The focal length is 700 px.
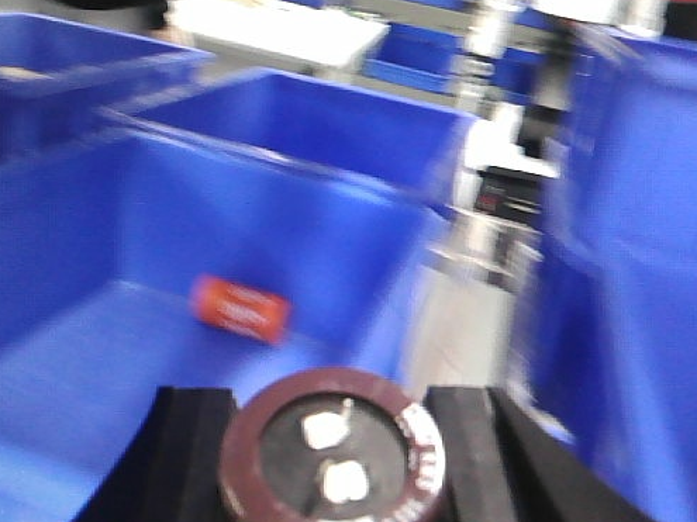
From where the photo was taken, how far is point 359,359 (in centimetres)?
38.5

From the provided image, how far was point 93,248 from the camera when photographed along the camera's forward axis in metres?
0.610

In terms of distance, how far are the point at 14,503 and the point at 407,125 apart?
2.519 ft

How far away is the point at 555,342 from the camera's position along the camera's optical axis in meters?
0.625

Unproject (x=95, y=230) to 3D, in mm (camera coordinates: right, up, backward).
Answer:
(-220, 27, -601)

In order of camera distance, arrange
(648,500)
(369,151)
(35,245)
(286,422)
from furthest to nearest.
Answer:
(369,151), (35,245), (648,500), (286,422)

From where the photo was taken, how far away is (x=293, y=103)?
38.31 inches

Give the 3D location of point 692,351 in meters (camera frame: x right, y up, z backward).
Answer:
(0.269, -0.071, -0.562)

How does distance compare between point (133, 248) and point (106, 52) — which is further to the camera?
point (106, 52)

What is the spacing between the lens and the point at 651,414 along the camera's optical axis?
0.355 metres

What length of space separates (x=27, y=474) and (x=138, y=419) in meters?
0.258

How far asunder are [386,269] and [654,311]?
0.216 metres

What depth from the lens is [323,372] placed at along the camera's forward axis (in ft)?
0.317

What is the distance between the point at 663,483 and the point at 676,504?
0.011m

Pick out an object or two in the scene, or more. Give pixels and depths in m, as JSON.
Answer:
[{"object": "cylindrical capacitor", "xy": [331, 476], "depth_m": 0.083}, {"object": "small red cylinder", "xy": [241, 310], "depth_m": 0.614}, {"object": "blue bin", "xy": [61, 342], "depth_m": 0.562}]

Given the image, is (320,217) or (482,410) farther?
(320,217)

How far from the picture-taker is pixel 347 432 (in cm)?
8.8

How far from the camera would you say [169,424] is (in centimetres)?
9.4
